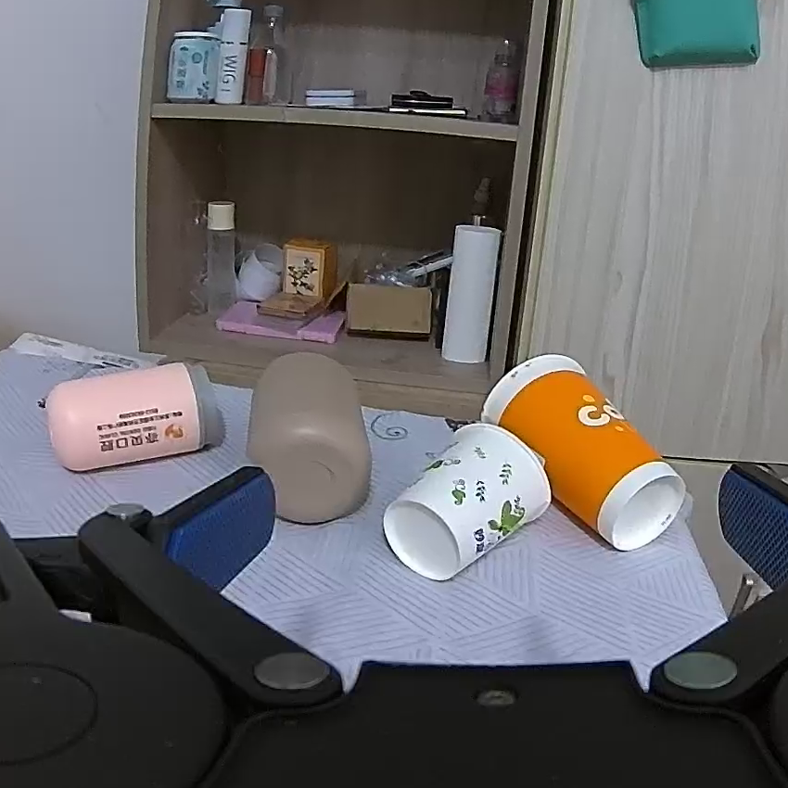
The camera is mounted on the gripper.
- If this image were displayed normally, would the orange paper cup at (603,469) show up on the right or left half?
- Right.
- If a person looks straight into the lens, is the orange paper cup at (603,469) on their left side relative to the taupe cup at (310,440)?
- Yes.
